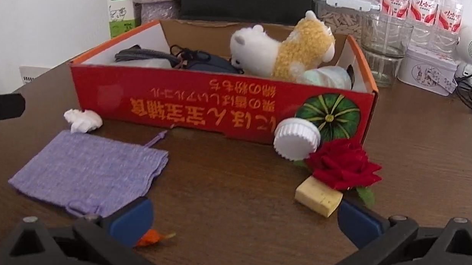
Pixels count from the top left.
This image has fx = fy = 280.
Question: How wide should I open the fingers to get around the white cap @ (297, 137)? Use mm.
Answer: 38

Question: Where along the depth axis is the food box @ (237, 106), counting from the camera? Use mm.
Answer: 257

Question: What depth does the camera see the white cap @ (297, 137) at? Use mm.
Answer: 235

